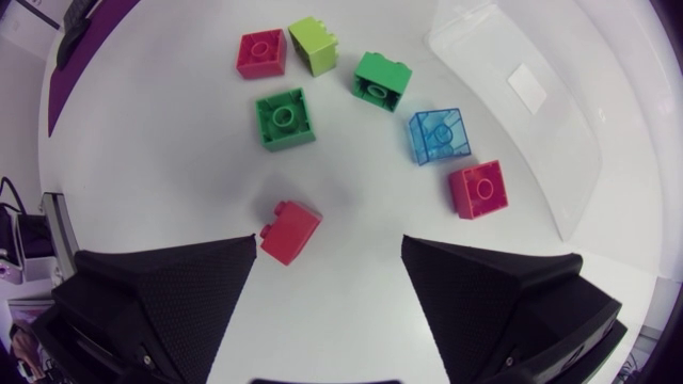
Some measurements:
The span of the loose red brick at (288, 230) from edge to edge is 2.2 cm.
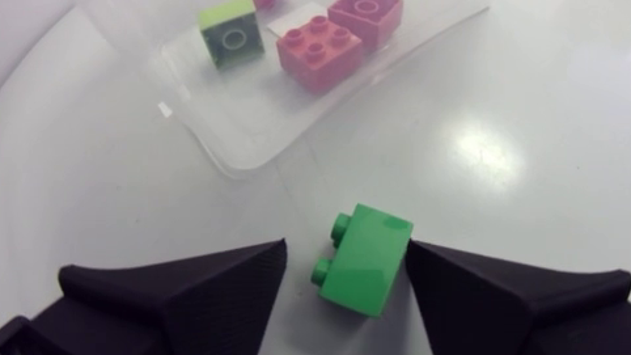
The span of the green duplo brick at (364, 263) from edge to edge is 2.0 cm.
